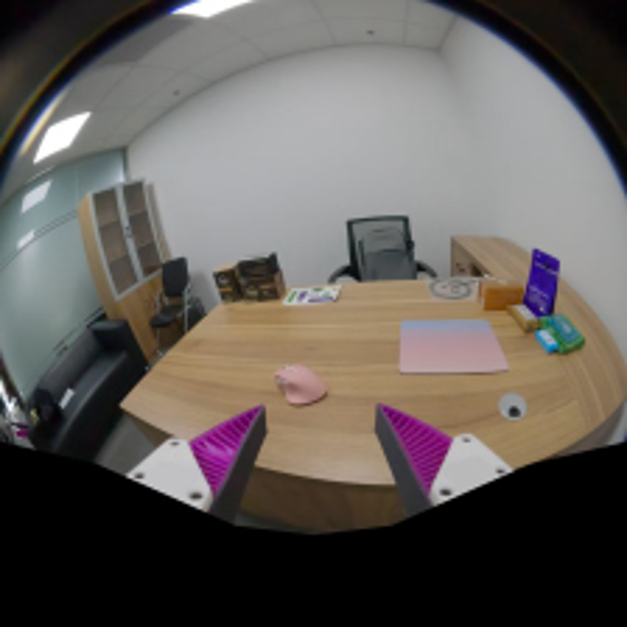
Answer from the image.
<question>Point to the pink mouse.</question>
<answer>[298, 384]</answer>
<question>Depth reading at the pink mat? Use a full sentence.</question>
<answer>The distance from the camera to the pink mat comes out to 49.6 centimeters.</answer>
<question>What's the distance to the surface at [480, 200] from the camera position? Use a full sentence.</question>
<answer>The camera depth at the surface at [480, 200] is 146.4 centimeters.</answer>
<question>Give a pixel on the table, and its distance along the optical axis in cm.</question>
<answer>[337, 407], 42.9 centimeters</answer>
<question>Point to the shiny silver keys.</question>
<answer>No shiny silver keys in view, so I can't say.</answer>
<question>Could you estimate how far the surface at [312, 158] is from the camera? Use a full sentence.</question>
<answer>The camera depth at the surface at [312, 158] is 167.6 centimeters.</answer>
